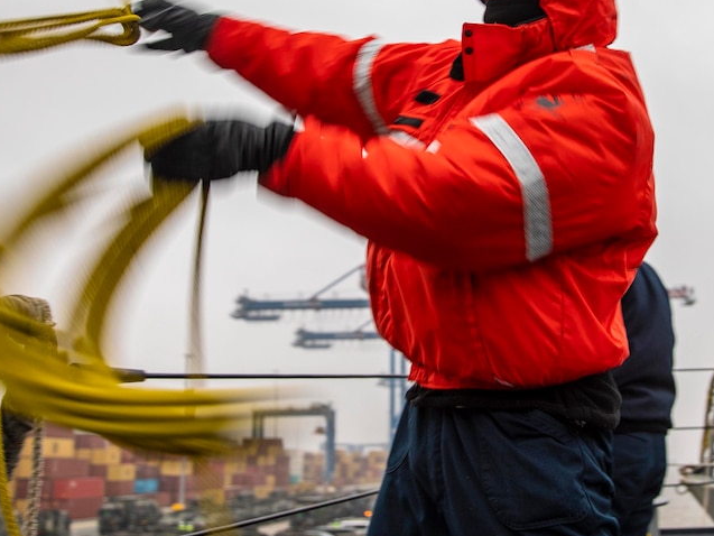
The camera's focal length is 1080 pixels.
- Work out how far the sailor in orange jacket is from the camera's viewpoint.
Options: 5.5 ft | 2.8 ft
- 5.5 ft
